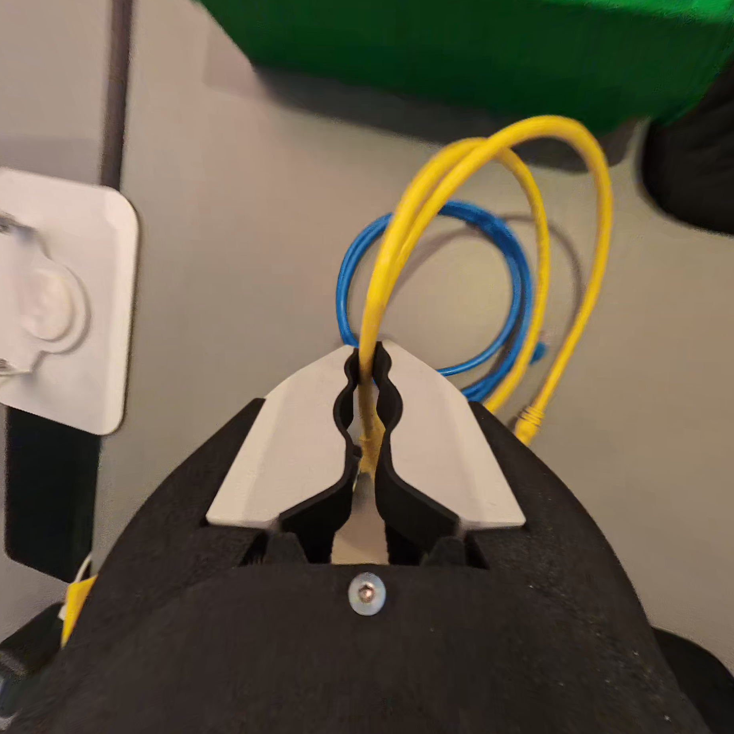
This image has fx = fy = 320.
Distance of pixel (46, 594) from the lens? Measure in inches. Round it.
Depth: 15 inches.
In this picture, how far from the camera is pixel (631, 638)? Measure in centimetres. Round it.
5 centimetres or so.
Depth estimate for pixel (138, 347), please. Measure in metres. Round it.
Somewhere near 0.30 metres.
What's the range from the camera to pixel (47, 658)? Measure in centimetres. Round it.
The depth is 33 centimetres.
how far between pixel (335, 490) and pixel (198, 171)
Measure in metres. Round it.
Somewhere around 0.30 metres.
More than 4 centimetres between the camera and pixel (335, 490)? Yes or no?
yes
